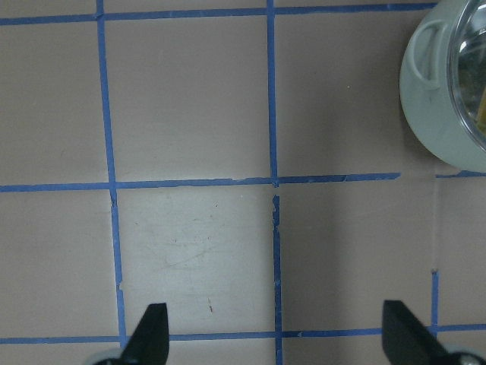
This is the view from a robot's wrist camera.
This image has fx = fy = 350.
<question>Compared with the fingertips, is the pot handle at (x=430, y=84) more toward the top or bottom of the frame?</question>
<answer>top</answer>
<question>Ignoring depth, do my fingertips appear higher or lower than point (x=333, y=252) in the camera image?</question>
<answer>lower</answer>
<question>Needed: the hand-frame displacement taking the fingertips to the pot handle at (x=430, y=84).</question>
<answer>right by 19 centimetres / up by 14 centimetres / forward by 25 centimetres</answer>
